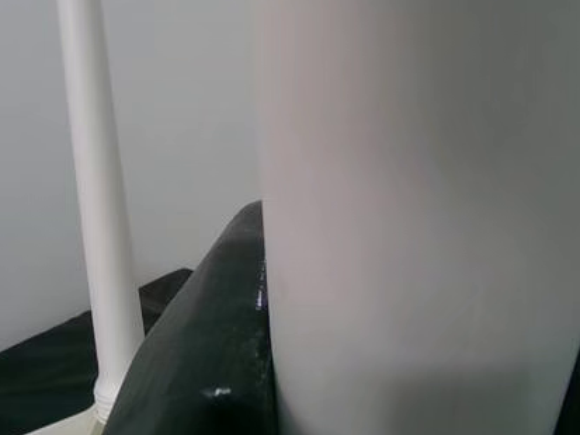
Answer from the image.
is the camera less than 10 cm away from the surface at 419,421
Yes.
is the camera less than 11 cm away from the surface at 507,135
Yes.
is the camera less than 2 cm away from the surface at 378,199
No.
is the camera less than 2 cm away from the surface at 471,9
No.
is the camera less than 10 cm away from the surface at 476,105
Yes.
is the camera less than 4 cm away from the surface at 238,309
No.
